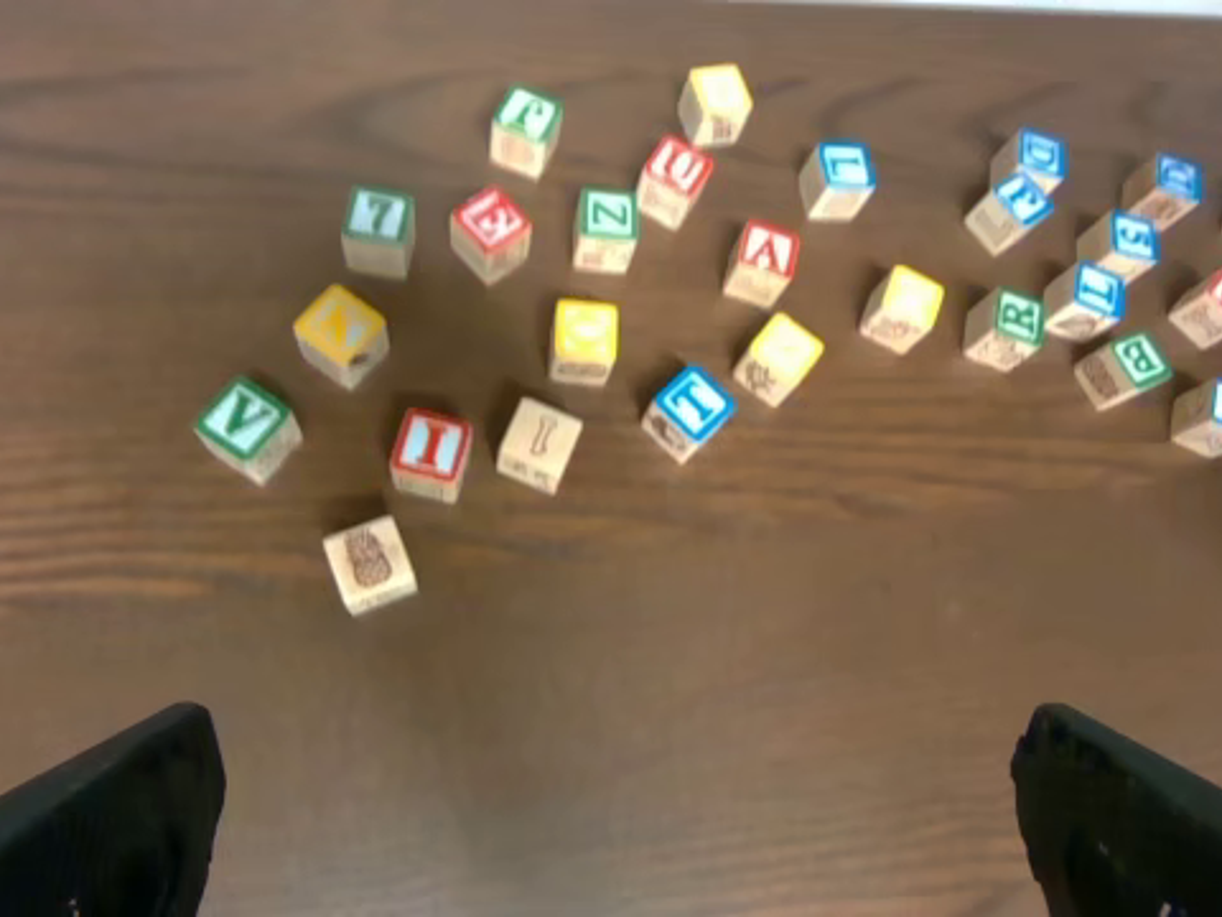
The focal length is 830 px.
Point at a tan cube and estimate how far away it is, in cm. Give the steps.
Location: (365, 551)
Edges: (357, 528), (384, 605)
Size in the image = sqrt((384 - 357)^2 + (605 - 528)^2) = 82 px
True size ≈ 3.4 cm
Depth = focal length * true size / size in the image = 830 * 3.4 / 82 = 34.4 cm
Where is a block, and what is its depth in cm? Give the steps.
Location: (785, 352)
Edges: (755, 392), (802, 326)
Size in the image = sqrt((802 - 755)^2 + (392 - 326)^2) = 81 px
True size ≈ 4.1 cm
Depth = focal length * true size / size in the image = 830 * 4.1 / 81 = 42.0 cm
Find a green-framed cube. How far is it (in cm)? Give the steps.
Location: (245, 429)
Edges: (216, 400), (283, 458)
Size in the image = sqrt((283 - 216)^2 + (458 - 400)^2) = 89 px
True size ≈ 3.7 cm
Depth = focal length * true size / size in the image = 830 * 3.7 / 89 = 34.5 cm
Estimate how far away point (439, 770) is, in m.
0.351
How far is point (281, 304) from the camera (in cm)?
40.7
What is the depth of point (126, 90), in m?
0.432
